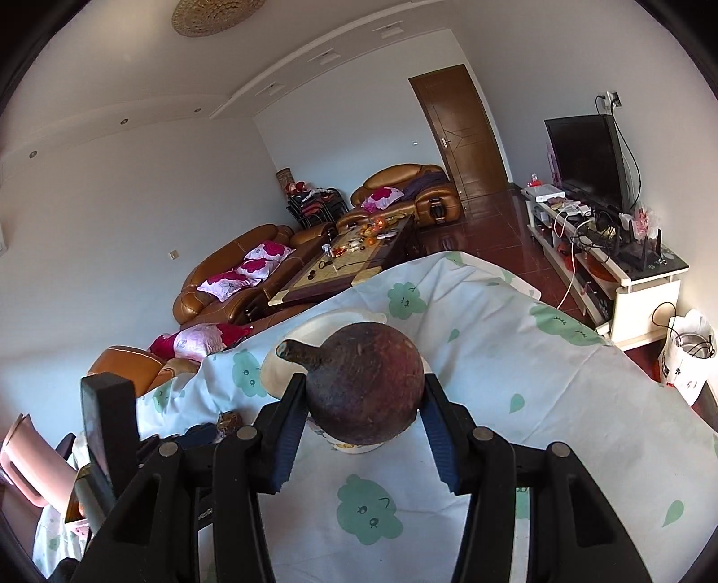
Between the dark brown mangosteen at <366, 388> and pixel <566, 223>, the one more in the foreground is the dark brown mangosteen at <366, 388>.
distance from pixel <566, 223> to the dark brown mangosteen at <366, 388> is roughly 1534 millimeters
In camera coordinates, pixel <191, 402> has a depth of 306 millimeters.
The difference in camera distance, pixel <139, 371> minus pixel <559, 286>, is -365 millimeters.
